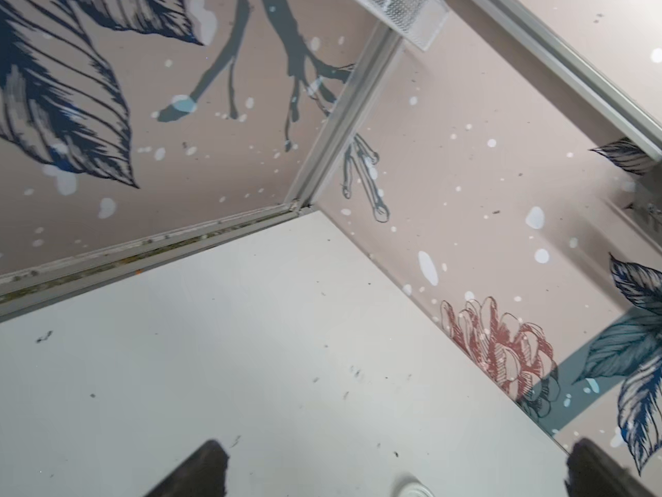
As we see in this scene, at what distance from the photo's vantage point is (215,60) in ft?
1.287

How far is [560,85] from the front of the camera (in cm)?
45.8

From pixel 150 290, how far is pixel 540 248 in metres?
0.542

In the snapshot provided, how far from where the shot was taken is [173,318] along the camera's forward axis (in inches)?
15.11

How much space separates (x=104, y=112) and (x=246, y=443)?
302 millimetres

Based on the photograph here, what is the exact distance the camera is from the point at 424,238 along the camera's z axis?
624mm

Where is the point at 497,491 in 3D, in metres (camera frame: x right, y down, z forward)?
(0.216, 0.296, 0.415)

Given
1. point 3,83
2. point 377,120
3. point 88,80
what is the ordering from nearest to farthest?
point 3,83 → point 88,80 → point 377,120

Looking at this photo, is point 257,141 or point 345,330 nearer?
point 345,330

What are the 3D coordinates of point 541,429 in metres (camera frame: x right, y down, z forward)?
(0.364, 0.295, 0.542)

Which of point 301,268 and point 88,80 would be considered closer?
point 88,80

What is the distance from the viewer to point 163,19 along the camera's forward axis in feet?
1.081

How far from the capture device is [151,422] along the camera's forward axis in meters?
0.311

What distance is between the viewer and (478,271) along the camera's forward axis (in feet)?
1.923

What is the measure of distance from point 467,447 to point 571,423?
279mm

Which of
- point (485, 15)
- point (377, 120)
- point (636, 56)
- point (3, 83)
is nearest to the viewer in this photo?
point (3, 83)

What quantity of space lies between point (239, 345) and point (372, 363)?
17.3cm

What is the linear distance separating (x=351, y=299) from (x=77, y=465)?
34.1 centimetres

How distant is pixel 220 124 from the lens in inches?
18.02

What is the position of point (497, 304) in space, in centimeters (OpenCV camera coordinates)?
(30.0, 9.5, 58.2)

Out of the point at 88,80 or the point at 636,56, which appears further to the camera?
the point at 636,56

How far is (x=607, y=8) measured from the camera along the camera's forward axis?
0.410m

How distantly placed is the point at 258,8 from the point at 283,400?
14.89 inches
